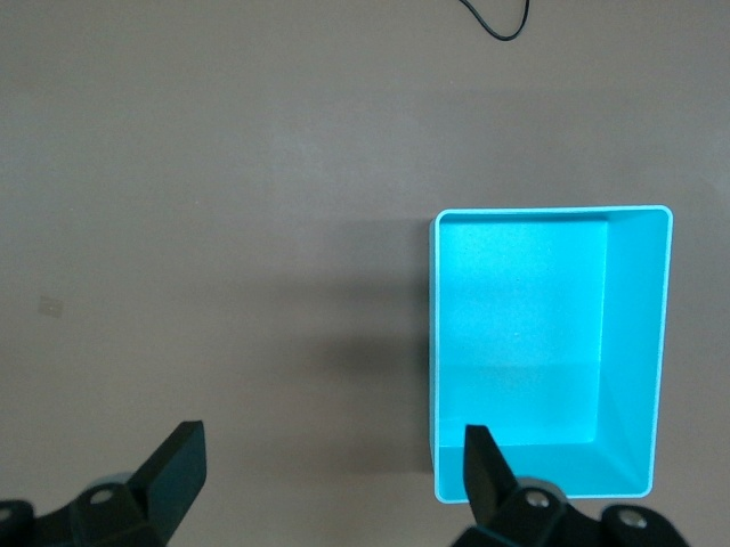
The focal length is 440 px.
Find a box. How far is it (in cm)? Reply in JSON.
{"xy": [549, 296], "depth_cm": 55.3}
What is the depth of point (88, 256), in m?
0.541
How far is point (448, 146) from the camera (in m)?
0.529
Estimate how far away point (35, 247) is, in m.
0.539
